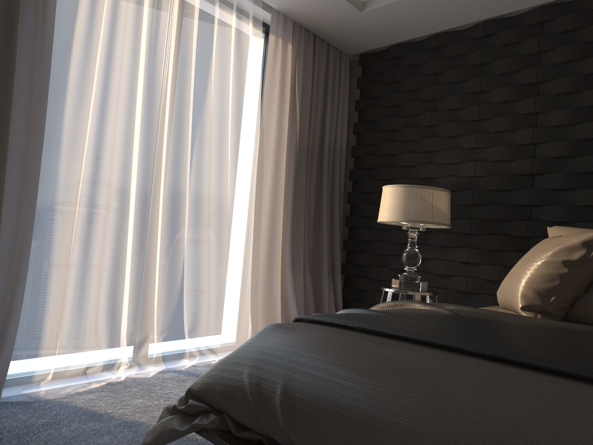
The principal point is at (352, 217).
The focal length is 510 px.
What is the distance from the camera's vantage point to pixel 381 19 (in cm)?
371

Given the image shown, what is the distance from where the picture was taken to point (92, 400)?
245 cm

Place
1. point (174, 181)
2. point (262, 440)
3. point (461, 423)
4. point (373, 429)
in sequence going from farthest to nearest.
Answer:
point (174, 181) → point (262, 440) → point (373, 429) → point (461, 423)

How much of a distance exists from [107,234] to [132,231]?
0.18 m

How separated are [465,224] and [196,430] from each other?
2.43 m

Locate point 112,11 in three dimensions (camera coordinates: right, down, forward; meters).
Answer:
(-1.29, -1.10, 2.73)

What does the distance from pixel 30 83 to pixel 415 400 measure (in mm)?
2234

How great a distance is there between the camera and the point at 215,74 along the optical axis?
10.9 ft

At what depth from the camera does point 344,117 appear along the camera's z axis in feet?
14.5

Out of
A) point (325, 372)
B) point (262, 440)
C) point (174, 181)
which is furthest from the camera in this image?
point (174, 181)

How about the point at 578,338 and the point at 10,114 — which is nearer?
the point at 578,338

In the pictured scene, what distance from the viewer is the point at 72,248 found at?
263cm

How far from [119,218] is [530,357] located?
2322 mm

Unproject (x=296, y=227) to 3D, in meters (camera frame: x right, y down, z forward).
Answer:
(-0.43, 0.08, 3.90)

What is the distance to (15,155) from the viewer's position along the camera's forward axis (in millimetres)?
2275

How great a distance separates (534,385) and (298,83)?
3.21 meters

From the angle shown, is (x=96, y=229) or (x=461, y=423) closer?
(x=461, y=423)

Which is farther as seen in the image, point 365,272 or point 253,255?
point 365,272

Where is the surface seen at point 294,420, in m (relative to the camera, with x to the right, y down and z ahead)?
(-0.15, 0.52, 1.31)

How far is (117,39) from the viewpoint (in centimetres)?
271

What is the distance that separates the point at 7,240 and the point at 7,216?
103 millimetres

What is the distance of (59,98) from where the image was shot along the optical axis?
8.22 feet

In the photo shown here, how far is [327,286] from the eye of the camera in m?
4.01
